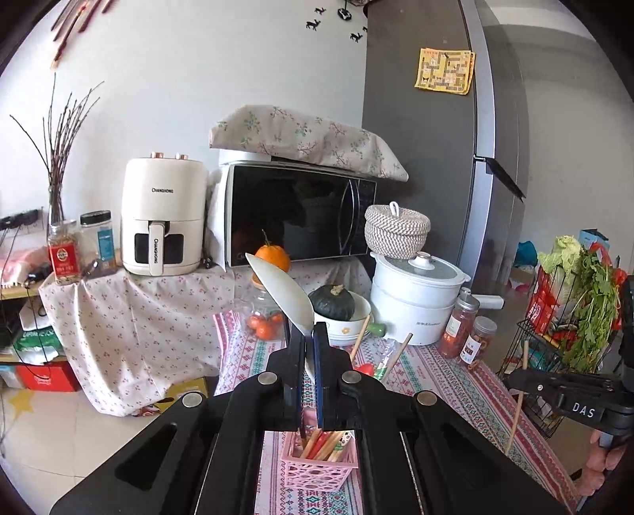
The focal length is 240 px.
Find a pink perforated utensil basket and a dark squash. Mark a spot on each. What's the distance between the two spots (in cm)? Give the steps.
Pink perforated utensil basket: at (304, 474), depth ≈ 19.4 cm
Dark squash: at (331, 301), depth ≈ 51.6 cm
Gap across the image ≈ 16.3 cm
Depth gap = 51.6 - 19.4 = 32.2 cm
Distance = √(gap across the image² + depth gap²) = √(16.3² + 32.2²) = 36.1 cm
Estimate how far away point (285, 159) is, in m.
0.56
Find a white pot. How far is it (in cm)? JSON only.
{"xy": [401, 317], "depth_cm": 51.2}
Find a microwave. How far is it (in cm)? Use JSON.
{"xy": [309, 210], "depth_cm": 64.7}
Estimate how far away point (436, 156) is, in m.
0.70
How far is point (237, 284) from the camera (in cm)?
63.9
